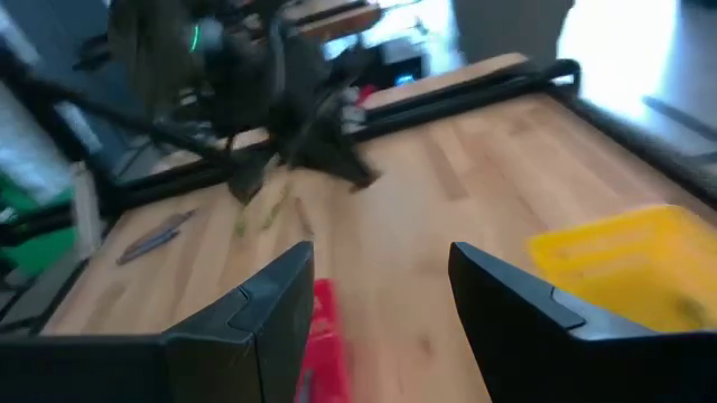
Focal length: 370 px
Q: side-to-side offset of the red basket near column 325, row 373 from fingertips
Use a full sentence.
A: The side offset from the fingertips to the red basket near column 325, row 373 works out to 0.03 m left.
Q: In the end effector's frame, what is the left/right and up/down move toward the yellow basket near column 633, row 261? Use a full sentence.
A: For the TCP to aim directly at the yellow basket near column 633, row 261, the required in-plane correction is 0.21 m right and 0.09 m down.
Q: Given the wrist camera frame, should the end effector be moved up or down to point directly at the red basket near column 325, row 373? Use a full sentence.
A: Pointing the TCP at the red basket near column 325, row 373 means moving it in the image down.
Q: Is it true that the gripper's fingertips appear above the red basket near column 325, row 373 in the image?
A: Yes.
